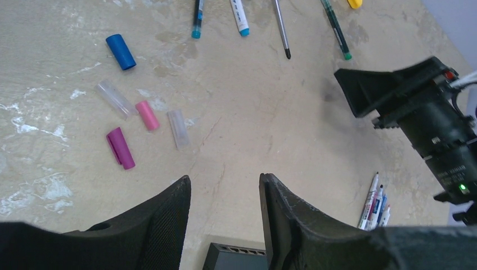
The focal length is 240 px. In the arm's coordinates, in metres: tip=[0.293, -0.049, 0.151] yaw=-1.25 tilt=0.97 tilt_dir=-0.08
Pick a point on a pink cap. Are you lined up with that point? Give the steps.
Pink cap: at (143, 107)
Spot straight below the gripper: (170, 161)
Gap right in the picture ≈ -0.031 m
Gap up in the picture ≈ 0.057 m
Picture right, in the arm's axes = (cos(yaw), sin(yaw)) = (cos(-1.25), sin(-1.25)) = (0.315, -0.949)
Picture up, in the arm's axes = (-sin(yaw), cos(yaw)) = (0.949, 0.315)
Move = gap right · picture right + gap up · picture up = -0.031 · (0.315, -0.949) + 0.057 · (0.949, 0.315) = (0.044, 0.047) m
Target = tip + move = (0.293, -0.049) + (0.044, 0.047) = (0.337, -0.002) m
Distance to move = √(0.044² + 0.047²) = 0.064 m
Lined up (within 0.02 m)? 0.064 ≥ 0.02, so no
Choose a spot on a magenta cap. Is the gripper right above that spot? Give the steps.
Magenta cap: at (115, 137)
Spot straight below the gripper: (170, 161)
Gap right in the picture ≈ -0.056 m
Gap up in the picture ≈ 0.026 m
Picture right, in the arm's axes = (cos(yaw), sin(yaw)) = (cos(-1.25), sin(-1.25)) = (0.315, -0.949)
Picture up, in the arm's axes = (-sin(yaw), cos(yaw)) = (0.949, 0.315)
Move = gap right · picture right + gap up · picture up = -0.056 · (0.315, -0.949) + 0.026 · (0.949, 0.315) = (0.007, 0.061) m
Target = tip + move = (0.293, -0.049) + (0.007, 0.061) = (0.300, 0.012) m
Distance to move = √(0.007² + 0.061²) = 0.061 m
Lined up (within 0.02 m)? 0.061 ≥ 0.02, so no
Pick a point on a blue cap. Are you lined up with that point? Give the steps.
Blue cap: at (115, 41)
Spot straight below the gripper: (170, 161)
Gap right in the picture ≈ -0.058 m
Gap up in the picture ≈ 0.115 m
Picture right, in the arm's axes = (cos(yaw), sin(yaw)) = (cos(-1.25), sin(-1.25)) = (0.315, -0.949)
Picture up, in the arm's axes = (-sin(yaw), cos(yaw)) = (0.949, 0.315)
Move = gap right · picture right + gap up · picture up = -0.058 · (0.315, -0.949) + 0.115 · (0.949, 0.315) = (0.091, 0.091) m
Target = tip + move = (0.293, -0.049) + (0.091, 0.091) = (0.384, 0.042) m
Distance to move = √(0.091² + 0.091²) = 0.129 m
Lined up (within 0.02 m)? 0.129 ≥ 0.02, so no
